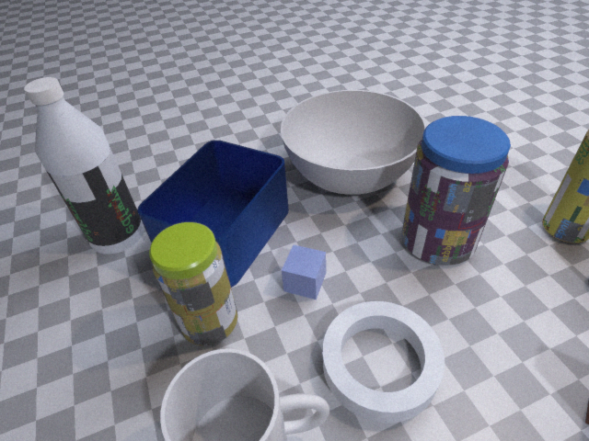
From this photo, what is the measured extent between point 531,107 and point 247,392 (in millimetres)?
644

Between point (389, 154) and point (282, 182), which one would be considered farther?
point (389, 154)

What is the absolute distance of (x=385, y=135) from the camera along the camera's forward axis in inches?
24.50

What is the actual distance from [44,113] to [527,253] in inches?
21.10

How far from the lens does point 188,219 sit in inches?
21.65

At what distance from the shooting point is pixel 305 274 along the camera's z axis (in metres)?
0.439

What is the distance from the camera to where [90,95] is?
2.697 feet

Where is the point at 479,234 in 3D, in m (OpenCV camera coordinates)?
(0.198, 0.015, 0.456)

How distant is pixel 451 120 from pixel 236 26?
771 millimetres

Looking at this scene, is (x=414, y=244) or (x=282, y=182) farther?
(x=282, y=182)

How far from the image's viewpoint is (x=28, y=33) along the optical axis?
3.521 ft

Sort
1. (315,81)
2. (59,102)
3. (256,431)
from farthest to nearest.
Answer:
(315,81), (59,102), (256,431)

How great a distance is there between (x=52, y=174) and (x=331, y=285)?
1.041ft

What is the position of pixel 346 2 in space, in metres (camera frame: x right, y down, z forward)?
(0.136, -0.571, 1.110)

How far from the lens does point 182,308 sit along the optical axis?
1.235ft

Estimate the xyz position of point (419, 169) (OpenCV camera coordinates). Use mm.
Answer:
(124, -51, 423)

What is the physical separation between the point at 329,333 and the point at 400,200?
235 mm

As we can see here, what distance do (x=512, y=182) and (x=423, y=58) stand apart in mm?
394

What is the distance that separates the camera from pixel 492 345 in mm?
412

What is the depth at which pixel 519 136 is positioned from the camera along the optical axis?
0.652 metres

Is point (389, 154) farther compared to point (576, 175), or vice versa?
point (389, 154)

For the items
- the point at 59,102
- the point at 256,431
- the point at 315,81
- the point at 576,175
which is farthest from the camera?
the point at 315,81

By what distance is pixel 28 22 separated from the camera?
113.1cm
